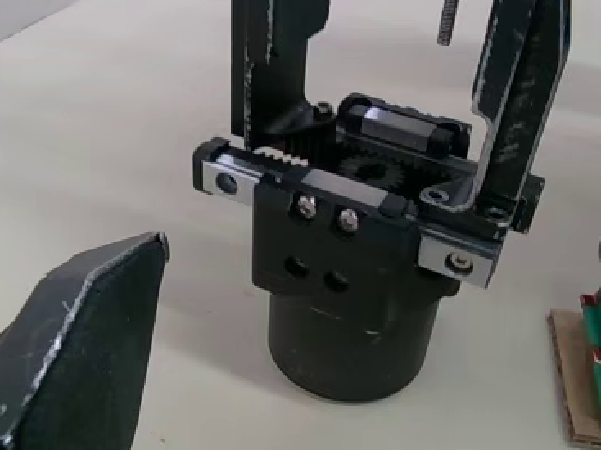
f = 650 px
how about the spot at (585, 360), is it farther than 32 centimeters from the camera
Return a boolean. False
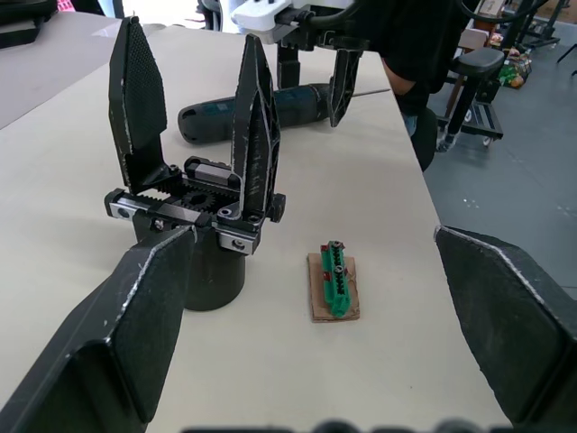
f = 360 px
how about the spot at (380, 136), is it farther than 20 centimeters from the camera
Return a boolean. True
